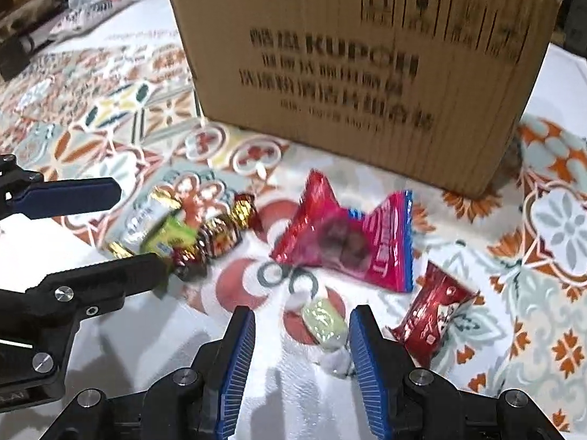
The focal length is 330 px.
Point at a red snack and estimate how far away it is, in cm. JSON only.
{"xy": [423, 326], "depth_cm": 14.6}
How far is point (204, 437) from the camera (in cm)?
6.4
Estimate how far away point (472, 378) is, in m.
0.144
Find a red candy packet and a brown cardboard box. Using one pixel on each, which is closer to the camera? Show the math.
Red candy packet: at (370, 246), depth ≈ 16.8 cm
Brown cardboard box: at (393, 51), depth ≈ 14.7 cm
Comparison: 14.7 < 16.8
Closer to the camera: brown cardboard box
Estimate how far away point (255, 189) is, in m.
0.224
